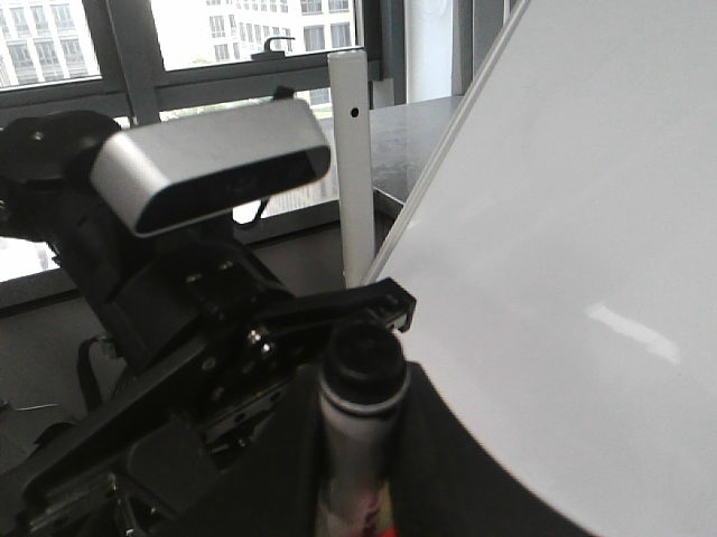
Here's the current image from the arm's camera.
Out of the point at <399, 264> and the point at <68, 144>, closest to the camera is the point at <68, 144>.
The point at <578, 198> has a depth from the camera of 440 mm.
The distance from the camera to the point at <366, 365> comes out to 89 mm.
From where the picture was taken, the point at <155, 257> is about 204 mm away.
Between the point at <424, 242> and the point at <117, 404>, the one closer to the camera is the point at <117, 404>.
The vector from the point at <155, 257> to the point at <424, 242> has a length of 398 mm.
